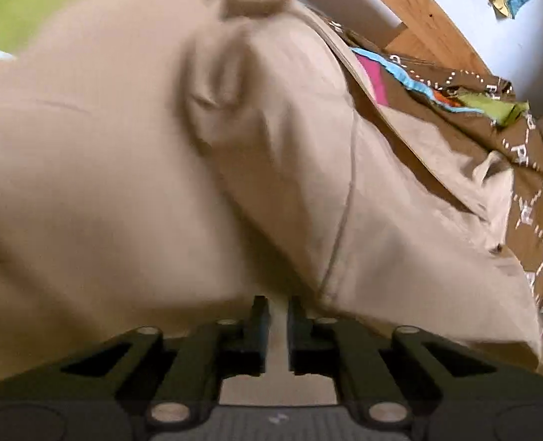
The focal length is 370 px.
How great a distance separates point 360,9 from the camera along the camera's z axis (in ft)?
1.385

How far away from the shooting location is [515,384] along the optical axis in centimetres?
6.0

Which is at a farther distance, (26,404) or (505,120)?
(505,120)

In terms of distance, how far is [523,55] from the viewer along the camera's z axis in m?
0.528

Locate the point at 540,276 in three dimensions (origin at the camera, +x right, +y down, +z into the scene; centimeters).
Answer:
(36.5, 7.7, 40.7)

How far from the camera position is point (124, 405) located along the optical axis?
0.202ft

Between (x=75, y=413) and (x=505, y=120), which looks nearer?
(x=75, y=413)

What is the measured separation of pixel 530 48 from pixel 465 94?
0.260m

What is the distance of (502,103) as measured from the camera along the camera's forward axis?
1.495ft

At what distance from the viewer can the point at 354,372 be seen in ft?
0.240

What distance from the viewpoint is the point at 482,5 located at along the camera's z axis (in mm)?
458

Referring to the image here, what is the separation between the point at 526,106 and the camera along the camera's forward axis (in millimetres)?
454

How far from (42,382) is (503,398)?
3.71 inches

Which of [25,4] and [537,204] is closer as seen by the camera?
[25,4]

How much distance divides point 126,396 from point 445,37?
21.64 inches

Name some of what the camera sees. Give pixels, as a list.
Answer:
- large beige garment [116, 179]

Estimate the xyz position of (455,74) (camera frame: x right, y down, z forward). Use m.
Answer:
(0.265, -0.212, 0.461)

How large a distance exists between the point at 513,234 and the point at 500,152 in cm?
11.3
